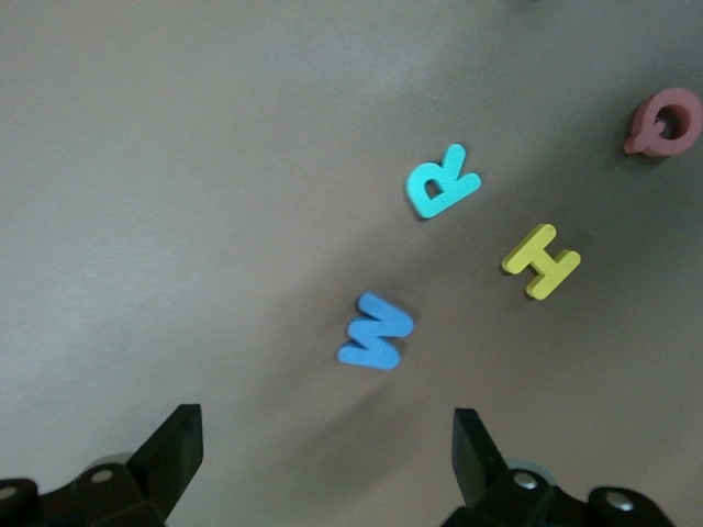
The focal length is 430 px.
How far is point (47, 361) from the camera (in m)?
0.219
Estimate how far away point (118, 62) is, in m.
0.197
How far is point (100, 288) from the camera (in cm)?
21.4
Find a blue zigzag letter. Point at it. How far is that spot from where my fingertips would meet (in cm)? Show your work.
Where the fingertips would meet: pixel (328, 429), depth ≈ 16.4 cm
Blue zigzag letter: pixel (369, 350), depth ≈ 22.2 cm
Forward = object depth - fingertip depth = 22.2 - 16.4 = 5.8 cm
Right of the fingertips ≈ 1.8 cm
Down from the fingertips ≈ -1.9 cm
Straight-line distance = √(forward² + right² + down²) = √(5.8² + 1.8² + (-1.9)²) = 6.4 cm
